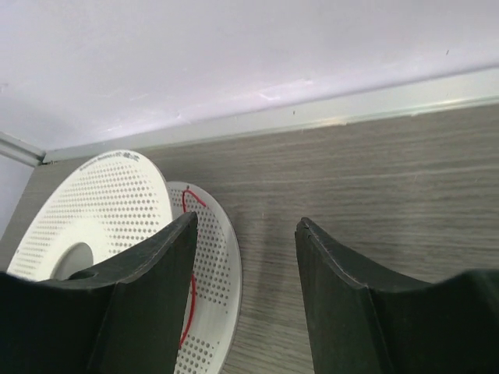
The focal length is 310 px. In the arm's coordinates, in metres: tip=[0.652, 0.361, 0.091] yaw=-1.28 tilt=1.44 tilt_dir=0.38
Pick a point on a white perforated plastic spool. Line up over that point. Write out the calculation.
White perforated plastic spool: pixel (203, 354)
Going straight down, the gripper lands at: (295, 255)
Error right in the picture ≈ -0.069 m
Error up in the picture ≈ -0.053 m
Picture right, in the arm's axes = (cos(yaw), sin(yaw)) = (cos(-1.28), sin(-1.28)) = (0.287, -0.958)
Picture up, in the arm's axes = (-sin(yaw), cos(yaw)) = (0.958, 0.287)
Move = error right × picture right + error up × picture up = -0.069 × (0.287, -0.958) + (-0.053) × (0.958, 0.287) = (-0.071, 0.051) m
New position = tip + move = (0.652, 0.361) + (-0.071, 0.051) = (0.581, 0.412) m
Distance to move = √((-0.071)² + 0.051²) = 0.087 m
Lined up before moving (within 0.02 m)? 0.087 ≥ 0.02, so no
